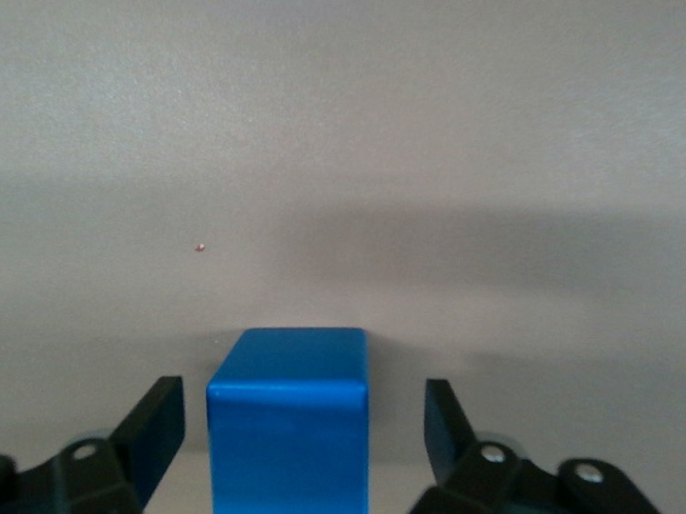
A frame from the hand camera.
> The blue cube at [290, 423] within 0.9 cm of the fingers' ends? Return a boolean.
false
